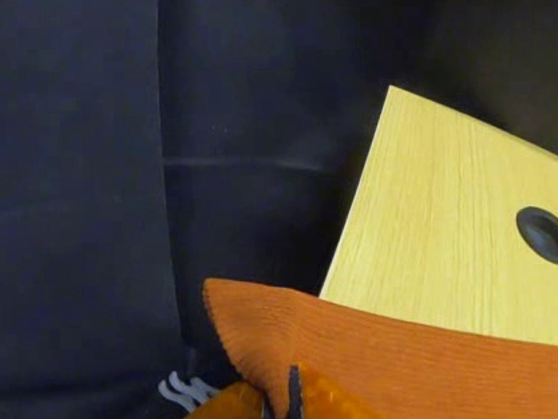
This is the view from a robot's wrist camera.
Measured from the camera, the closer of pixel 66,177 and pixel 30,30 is pixel 30,30.
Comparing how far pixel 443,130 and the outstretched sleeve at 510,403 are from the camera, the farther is pixel 443,130.
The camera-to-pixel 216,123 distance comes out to 39.9 centimeters.
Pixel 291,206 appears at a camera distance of 47.4 centimeters.
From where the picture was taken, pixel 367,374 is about 15.3 centimeters away.
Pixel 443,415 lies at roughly 14.1 centimeters from the camera.
